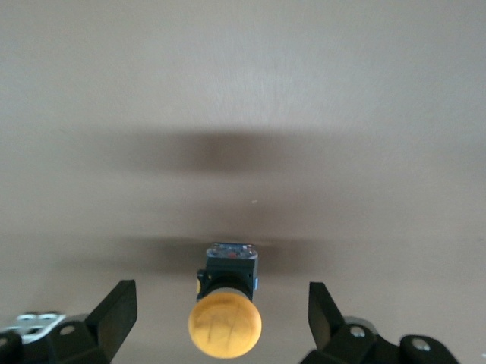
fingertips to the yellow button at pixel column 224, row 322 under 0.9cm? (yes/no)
No
